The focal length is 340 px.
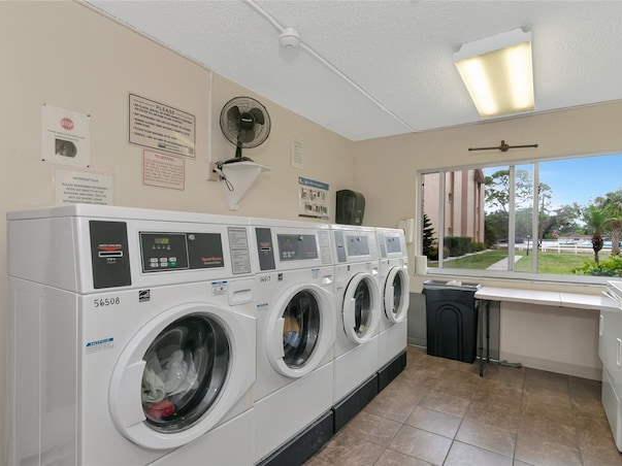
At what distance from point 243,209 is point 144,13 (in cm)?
149

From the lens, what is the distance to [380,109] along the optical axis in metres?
3.36

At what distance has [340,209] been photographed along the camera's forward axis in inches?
162

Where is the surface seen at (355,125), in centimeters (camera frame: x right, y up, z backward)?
(50, 122, -385)

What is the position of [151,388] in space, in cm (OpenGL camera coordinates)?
(-63, -61, -134)

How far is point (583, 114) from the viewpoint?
3.19 metres

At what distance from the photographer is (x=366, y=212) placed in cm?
446

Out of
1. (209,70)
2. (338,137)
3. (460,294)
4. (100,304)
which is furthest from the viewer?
(338,137)

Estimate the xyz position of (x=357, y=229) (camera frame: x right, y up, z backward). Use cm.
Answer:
(37, 3, -273)

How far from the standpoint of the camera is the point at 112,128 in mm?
2035

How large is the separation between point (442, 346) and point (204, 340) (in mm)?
2965

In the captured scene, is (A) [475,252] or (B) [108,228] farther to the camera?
(A) [475,252]

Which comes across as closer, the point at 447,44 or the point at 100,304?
the point at 100,304

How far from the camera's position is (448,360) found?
11.9 feet

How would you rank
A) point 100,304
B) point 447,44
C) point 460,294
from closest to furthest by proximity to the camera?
point 100,304 → point 447,44 → point 460,294

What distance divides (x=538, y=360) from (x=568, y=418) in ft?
3.19

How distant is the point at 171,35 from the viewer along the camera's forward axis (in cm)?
215

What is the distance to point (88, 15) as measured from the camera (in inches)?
75.1

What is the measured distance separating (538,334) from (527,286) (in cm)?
49

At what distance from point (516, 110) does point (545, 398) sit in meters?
2.42

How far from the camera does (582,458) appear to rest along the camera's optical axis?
207cm

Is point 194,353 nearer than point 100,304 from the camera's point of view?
No

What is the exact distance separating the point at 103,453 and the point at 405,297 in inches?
112
